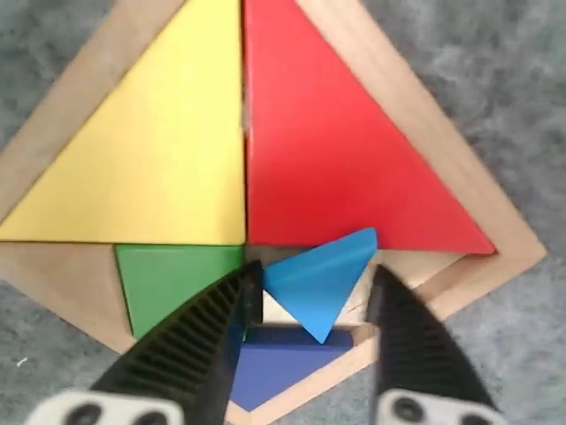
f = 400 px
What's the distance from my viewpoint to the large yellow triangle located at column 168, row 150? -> 9.8 cm
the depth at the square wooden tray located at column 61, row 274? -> 11.5 cm
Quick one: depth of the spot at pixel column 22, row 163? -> 9.9 cm
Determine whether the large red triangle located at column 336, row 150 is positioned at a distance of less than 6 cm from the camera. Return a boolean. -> false
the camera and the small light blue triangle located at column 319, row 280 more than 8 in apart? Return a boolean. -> false
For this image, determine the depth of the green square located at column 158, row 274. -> 11.4 cm
